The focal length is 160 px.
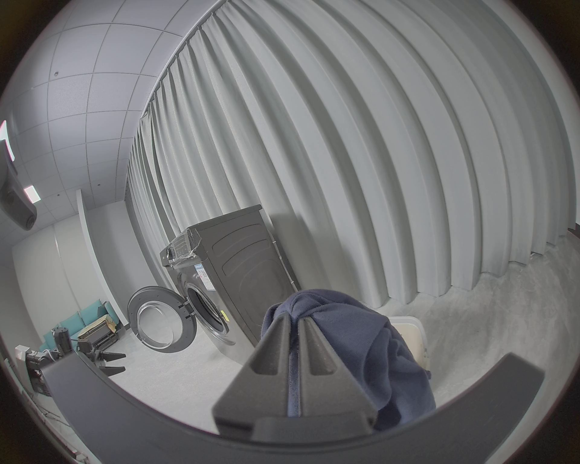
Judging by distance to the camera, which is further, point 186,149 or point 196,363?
point 186,149

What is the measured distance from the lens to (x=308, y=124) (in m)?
0.69

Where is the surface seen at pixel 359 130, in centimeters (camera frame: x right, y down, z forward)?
(30.2, -44.5, 58.9)

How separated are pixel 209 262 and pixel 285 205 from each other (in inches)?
22.79

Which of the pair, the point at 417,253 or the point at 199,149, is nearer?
the point at 417,253

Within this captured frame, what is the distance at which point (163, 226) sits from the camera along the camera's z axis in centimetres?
151.8

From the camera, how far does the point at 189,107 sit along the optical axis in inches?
38.51

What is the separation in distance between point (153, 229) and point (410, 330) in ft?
8.80

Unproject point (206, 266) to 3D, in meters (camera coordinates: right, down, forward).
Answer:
(-0.290, 0.122, 0.497)

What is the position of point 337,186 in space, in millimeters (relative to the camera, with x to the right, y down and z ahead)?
(229, -220, 730)

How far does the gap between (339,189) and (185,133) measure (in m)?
1.43

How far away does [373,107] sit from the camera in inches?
22.06

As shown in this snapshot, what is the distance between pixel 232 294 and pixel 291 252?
0.51 metres

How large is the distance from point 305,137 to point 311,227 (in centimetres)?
48.6

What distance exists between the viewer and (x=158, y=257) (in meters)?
2.10

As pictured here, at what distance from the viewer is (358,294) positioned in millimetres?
956

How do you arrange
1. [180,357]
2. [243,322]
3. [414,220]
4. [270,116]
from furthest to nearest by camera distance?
[180,357]
[270,116]
[414,220]
[243,322]

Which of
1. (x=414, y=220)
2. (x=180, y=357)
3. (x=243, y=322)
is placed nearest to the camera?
(x=243, y=322)

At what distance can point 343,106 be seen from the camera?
0.58m

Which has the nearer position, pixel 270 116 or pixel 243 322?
pixel 243 322

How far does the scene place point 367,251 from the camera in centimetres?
76.5

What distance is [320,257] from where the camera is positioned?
0.88 m

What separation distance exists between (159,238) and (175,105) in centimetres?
157.7
